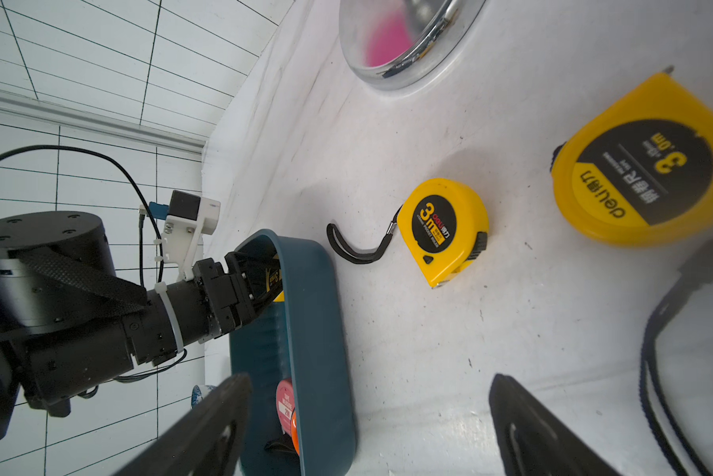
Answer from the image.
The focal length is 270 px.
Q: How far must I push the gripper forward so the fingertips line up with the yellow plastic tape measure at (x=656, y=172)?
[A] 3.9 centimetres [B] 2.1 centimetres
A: [A]
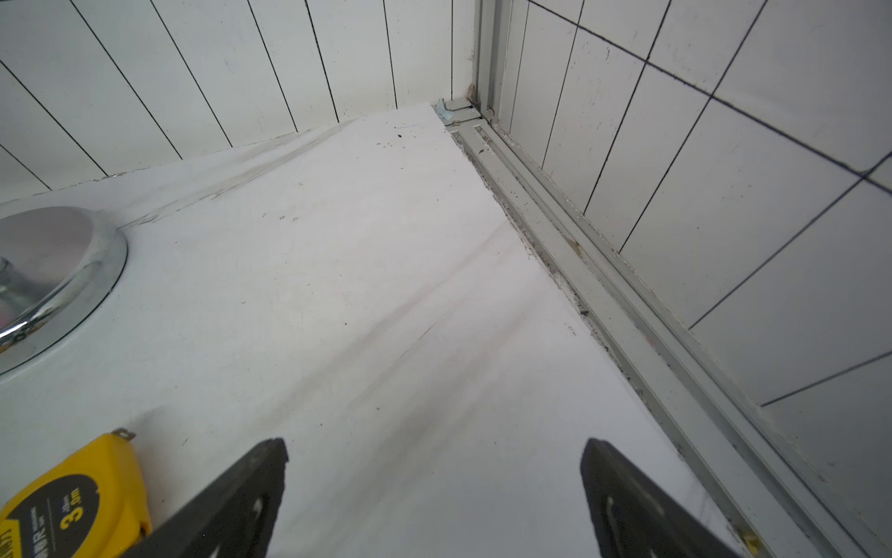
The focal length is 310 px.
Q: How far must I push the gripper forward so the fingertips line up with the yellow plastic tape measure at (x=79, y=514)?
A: 1.5 centimetres.
